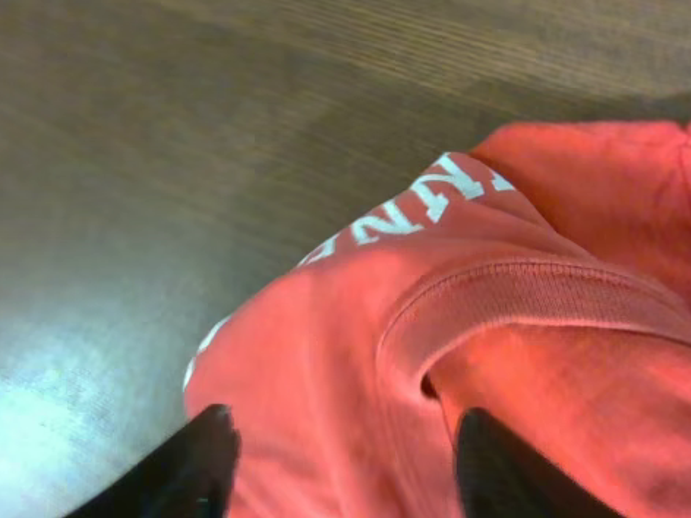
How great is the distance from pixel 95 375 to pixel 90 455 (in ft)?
0.156

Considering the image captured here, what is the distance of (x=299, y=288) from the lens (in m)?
0.162

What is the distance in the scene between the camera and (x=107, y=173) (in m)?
0.266

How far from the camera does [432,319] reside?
0.451 feet

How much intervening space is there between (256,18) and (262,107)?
1.80 inches

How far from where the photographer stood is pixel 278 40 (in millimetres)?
236

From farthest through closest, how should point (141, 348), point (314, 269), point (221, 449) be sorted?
point (141, 348) > point (314, 269) > point (221, 449)

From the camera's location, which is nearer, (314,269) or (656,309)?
(656,309)

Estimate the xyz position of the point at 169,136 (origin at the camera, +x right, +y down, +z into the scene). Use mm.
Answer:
(-95, -66, 255)

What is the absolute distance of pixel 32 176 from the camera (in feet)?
0.922

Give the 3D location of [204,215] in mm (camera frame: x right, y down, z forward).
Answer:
(-74, -23, 250)

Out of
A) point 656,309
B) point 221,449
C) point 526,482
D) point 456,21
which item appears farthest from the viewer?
point 456,21

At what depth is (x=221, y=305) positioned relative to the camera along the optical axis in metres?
0.248

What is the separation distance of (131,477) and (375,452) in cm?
10.9

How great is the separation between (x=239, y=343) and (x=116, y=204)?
0.141 meters

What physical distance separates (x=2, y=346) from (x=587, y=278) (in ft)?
1.064

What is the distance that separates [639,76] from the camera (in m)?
0.193

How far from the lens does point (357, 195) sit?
0.227 metres

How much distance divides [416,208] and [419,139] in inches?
2.49

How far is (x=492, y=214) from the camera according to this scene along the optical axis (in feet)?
0.513

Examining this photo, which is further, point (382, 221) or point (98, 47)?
point (98, 47)

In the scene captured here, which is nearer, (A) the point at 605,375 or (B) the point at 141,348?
(A) the point at 605,375

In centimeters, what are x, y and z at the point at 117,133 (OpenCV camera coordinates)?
(-12.7, -7.0, 26.4)
